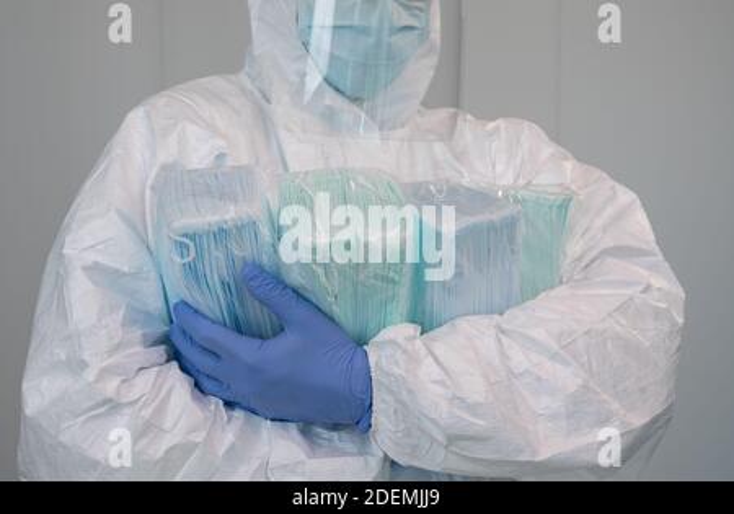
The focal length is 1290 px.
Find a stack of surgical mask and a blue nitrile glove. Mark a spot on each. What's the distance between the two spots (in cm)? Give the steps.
Stack of surgical mask: pixel (346, 247), depth: about 105.8 cm
Blue nitrile glove: pixel (278, 363), depth: about 109.6 cm
Difference in the image plane: about 11.4 cm
Depth difference = 109.6 - 105.8 = 3.8 cm
Distance = sqrt(difference in the image plane^2 + depth difference^2) = sqrt(11.4^2 + 3.8^2) = 12.0 cm
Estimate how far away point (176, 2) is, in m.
1.368
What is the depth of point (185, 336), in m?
1.126
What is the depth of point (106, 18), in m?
1.358
